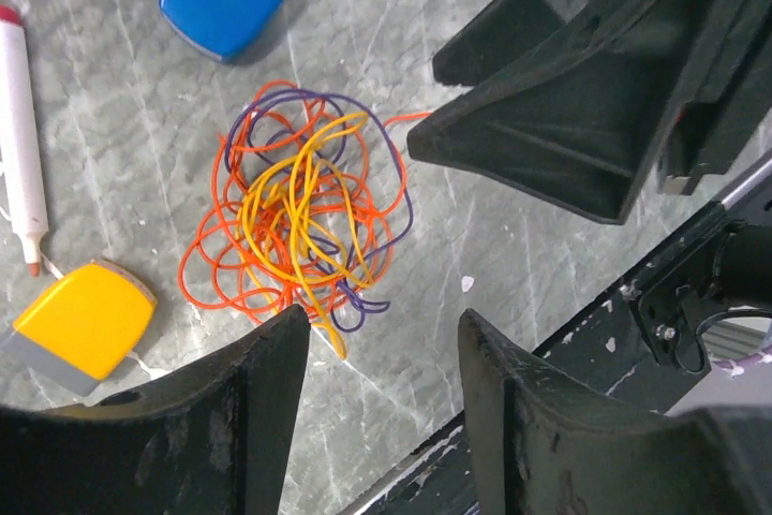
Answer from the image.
What left-right shift would put the TCP in line with the yellow block in centimeters? Roughly is fine. Use a full sentence. Answer: The lateral offset of the yellow block from the gripper fingertips is 13 cm to the left.
Distance from the end of the fingers to the white marker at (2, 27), please. (Unit: centimeters) Roughly is fine. Use a full sentence. Answer: The straight-line distance between the gripper tips and the white marker is 19 cm.
Before grasping the blue eraser, does the gripper need to go left? Answer: Yes.
How much farther forward along the approach axis is the blue eraser than the fingertips in centimeters? Roughly is fine. Use a full sentence. Answer: In the pointing direction, the distance still to close between the jaws and the blue eraser is 13 cm.
